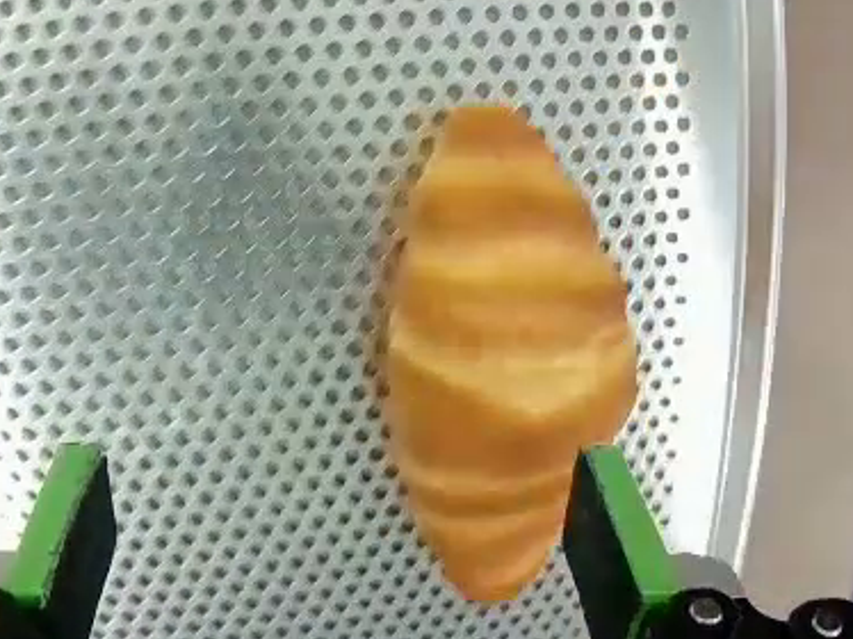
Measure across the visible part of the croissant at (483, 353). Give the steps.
True size: about 6.4 cm
Opposite edges: (386, 353), (635, 353)
Size in the image = 635 - 386 = 249 px
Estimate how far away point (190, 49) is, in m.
0.210
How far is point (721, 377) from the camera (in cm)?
25.6
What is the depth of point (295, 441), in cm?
23.9
